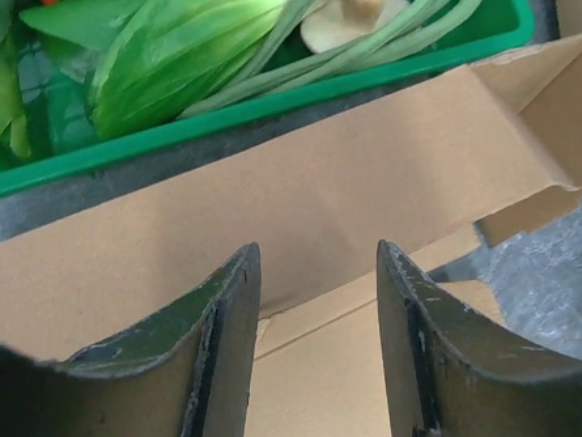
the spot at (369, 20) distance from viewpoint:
32 centimeters
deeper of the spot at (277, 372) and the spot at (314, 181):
the spot at (277, 372)
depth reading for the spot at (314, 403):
35 centimeters
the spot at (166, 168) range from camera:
35 centimeters
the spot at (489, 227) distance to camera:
35 centimeters
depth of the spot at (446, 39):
38 centimeters
